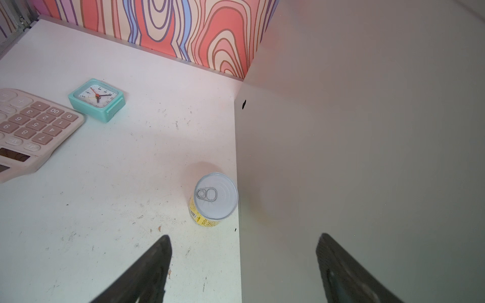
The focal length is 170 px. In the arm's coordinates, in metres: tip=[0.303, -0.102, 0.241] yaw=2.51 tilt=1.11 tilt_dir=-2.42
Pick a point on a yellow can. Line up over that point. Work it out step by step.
Yellow can: at (213, 204)
Going straight down, the gripper lands at: (184, 264)
Error right in the image ≈ 0.022 m
Error up in the image ≈ 0.073 m
Image right, in the arm's axes = (cos(yaw), sin(yaw)) = (cos(2.51), sin(2.51)) = (-0.807, 0.590)
Image up, in the arm's axes = (-sin(yaw), cos(yaw)) = (-0.590, -0.807)
Move = error right × image right + error up × image up = 0.022 × (-0.807, 0.590) + 0.073 × (-0.590, -0.807) = (-0.061, -0.046) m
New position = tip + move = (0.303, -0.102) + (-0.061, -0.046) = (0.242, -0.148) m
Length of the move = √((-0.061)² + (-0.046)²) = 0.076 m
Already lined up (within 0.02 m)? 0.076 ≥ 0.02, so no
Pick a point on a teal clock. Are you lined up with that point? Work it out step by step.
Teal clock: at (96, 99)
Going straight down, the gripper lands at: (184, 264)
Error right in the image ≈ -0.204 m
Error up in the image ≈ 0.238 m
Image right, in the arm's axes = (cos(yaw), sin(yaw)) = (cos(2.51), sin(2.51)) = (-0.807, 0.590)
Image up, in the arm's axes = (-sin(yaw), cos(yaw)) = (-0.590, -0.807)
Move = error right × image right + error up × image up = -0.204 × (-0.807, 0.590) + 0.238 × (-0.590, -0.807) = (0.024, -0.312) m
New position = tip + move = (0.303, -0.102) + (0.024, -0.312) = (0.327, -0.414) m
Length of the move = √(0.024² + (-0.312)²) = 0.313 m
Lined up (within 0.02 m)? 0.313 ≥ 0.02, so no
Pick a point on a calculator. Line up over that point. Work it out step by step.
Calculator: at (44, 130)
Going straight down, the gripper lands at: (184, 264)
Error right in the image ≈ -0.243 m
Error up in the image ≈ 0.163 m
Image right, in the arm's axes = (cos(yaw), sin(yaw)) = (cos(2.51), sin(2.51)) = (-0.807, 0.590)
Image up, in the arm's axes = (-sin(yaw), cos(yaw)) = (-0.590, -0.807)
Move = error right × image right + error up × image up = -0.243 × (-0.807, 0.590) + 0.163 × (-0.590, -0.807) = (0.100, -0.275) m
New position = tip + move = (0.303, -0.102) + (0.100, -0.275) = (0.403, -0.377) m
Length of the move = √(0.100² + (-0.275)²) = 0.293 m
Already lined up (within 0.02 m)? 0.293 ≥ 0.02, so no
